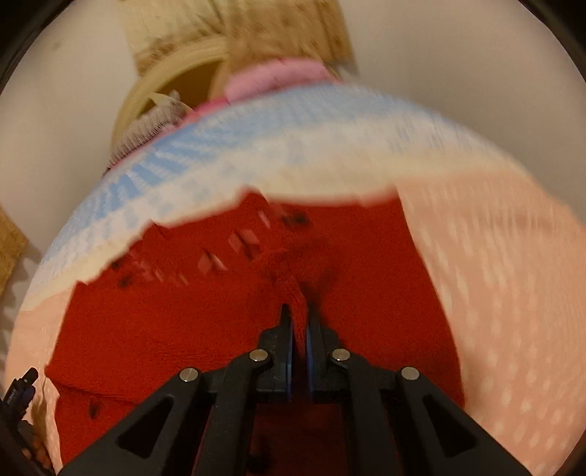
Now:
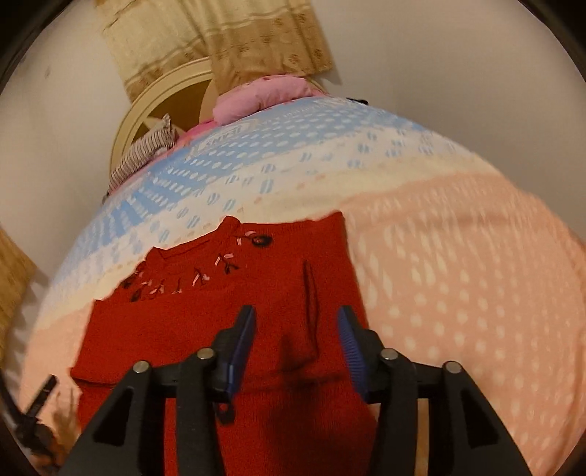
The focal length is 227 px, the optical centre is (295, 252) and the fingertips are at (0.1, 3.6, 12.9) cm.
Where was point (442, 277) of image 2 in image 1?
[512, 281]
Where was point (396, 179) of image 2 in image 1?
[444, 167]
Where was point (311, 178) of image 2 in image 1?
[347, 156]
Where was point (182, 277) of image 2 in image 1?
[188, 259]
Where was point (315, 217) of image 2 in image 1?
[362, 200]
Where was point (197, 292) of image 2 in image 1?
[209, 278]
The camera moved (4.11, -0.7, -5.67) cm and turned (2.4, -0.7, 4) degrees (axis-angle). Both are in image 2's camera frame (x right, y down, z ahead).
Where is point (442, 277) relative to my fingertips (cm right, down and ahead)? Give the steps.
Same point in image 1: (512, 281)
Lens distortion: too large to triangulate
Depth ≈ 16.6 cm
Right of the camera ≈ 12.7 cm
Down from the camera ≈ 2.2 cm
From the fingertips = (right, down, depth) - fingertips = (12.7, 2.2, 16.6) - (0.1, 3.6, 12.9) = (12.6, -1.4, 3.7) cm
Would closing now pinch that exact spot? no
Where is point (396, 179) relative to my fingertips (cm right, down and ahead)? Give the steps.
Same point in image 1: (444, 167)
Lens distortion: too large to triangulate
Depth ≈ 28.0 cm
Right of the camera ≈ 14.0 cm
Down from the camera ≈ -10.1 cm
From the fingertips = (right, down, depth) - fingertips = (14.0, -10.1, 28.0) - (0.1, 3.6, 12.9) = (13.9, -13.7, 15.1) cm
Would closing now pinch that exact spot? no
